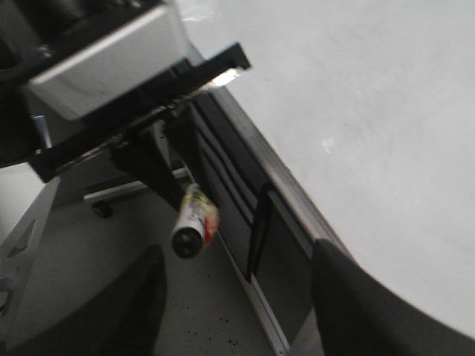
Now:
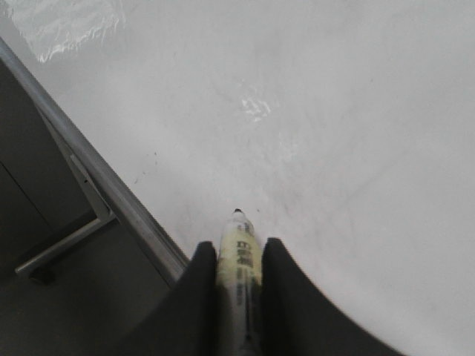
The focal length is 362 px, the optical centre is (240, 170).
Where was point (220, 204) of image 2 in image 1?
[315, 118]
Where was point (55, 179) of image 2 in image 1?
hidden
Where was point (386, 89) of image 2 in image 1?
[469, 41]
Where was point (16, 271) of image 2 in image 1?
[85, 197]
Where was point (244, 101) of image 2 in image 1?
[353, 44]
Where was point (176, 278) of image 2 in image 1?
[266, 169]
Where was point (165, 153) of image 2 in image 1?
[276, 79]
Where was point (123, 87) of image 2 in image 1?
[252, 28]
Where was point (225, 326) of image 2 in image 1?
on the gripper
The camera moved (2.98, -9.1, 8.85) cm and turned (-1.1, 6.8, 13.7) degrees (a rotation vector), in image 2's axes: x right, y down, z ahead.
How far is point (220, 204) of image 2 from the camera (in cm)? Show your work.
Match in image 1: (315, 118)
Lens distortion: small
Without the rotation = (315, 118) rotated by (1.1, -6.8, -13.7) degrees = (257, 101)
Parallax in y = 101 - 204 = -103 px
Pixels from centre = 101 - 170 = -69 px
Depth = (focal length * move down - pixels from centre * move ahead) / parallax = (362 * (-9.1) - (-69) * 8.85) / (-103) = (-3294.2 - (-610.65)) / (-103) = -2683.55 / (-103) = 26.1 cm
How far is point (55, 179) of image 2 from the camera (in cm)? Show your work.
Match in image 1: hidden, so can't triangulate
Estimated depth ≈ 106.6 cm
